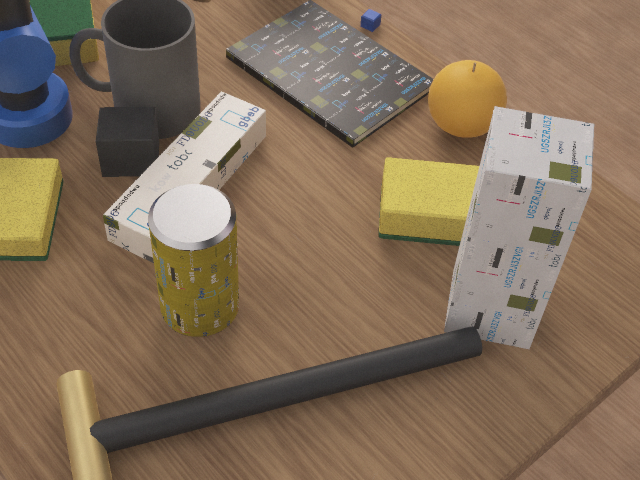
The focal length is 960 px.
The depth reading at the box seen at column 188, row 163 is 86.9 cm.
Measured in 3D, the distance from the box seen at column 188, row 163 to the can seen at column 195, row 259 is 18.2 cm.
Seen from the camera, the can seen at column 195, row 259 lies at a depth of 71.0 cm.
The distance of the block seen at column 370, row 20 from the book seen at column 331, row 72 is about 9.4 cm.
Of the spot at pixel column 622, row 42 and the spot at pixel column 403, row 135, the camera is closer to the spot at pixel column 403, row 135.
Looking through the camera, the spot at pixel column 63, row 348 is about 78.1 cm away.
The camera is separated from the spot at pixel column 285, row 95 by 97.8 cm.
